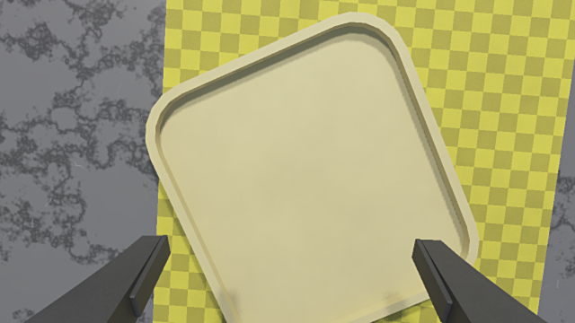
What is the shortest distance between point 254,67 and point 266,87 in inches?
0.56

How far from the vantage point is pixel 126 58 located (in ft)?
0.709

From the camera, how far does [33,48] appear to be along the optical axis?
0.215 meters

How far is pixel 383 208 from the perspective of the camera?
220 millimetres

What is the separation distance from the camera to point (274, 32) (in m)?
0.214

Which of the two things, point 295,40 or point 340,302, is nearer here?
point 295,40

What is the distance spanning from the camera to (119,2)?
213 millimetres

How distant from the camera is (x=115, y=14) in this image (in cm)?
21.4

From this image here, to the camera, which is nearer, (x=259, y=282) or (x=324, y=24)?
(x=324, y=24)

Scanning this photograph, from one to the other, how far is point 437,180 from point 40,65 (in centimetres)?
26.3

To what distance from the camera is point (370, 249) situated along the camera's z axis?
223mm

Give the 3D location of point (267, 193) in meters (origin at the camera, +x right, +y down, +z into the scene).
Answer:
(-0.013, 0.021, 0.220)

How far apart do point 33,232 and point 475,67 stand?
30.6 centimetres

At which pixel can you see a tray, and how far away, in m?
[311, 176], 0.219 m

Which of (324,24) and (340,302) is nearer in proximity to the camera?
(324,24)

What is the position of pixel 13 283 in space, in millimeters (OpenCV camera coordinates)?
(-184, 82, 229)

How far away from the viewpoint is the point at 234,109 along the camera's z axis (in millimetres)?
215

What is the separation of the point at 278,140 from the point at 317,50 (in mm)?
61
